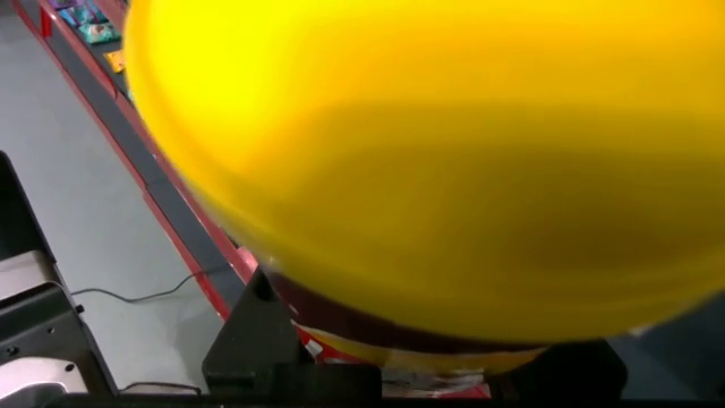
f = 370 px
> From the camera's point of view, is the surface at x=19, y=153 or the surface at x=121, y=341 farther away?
surface at x=19, y=153
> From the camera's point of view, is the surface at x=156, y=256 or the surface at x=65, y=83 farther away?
surface at x=65, y=83
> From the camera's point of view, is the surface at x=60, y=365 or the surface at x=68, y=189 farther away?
surface at x=68, y=189
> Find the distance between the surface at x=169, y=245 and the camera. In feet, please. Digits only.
4.3
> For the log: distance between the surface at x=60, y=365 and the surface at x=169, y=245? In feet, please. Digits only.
3.2
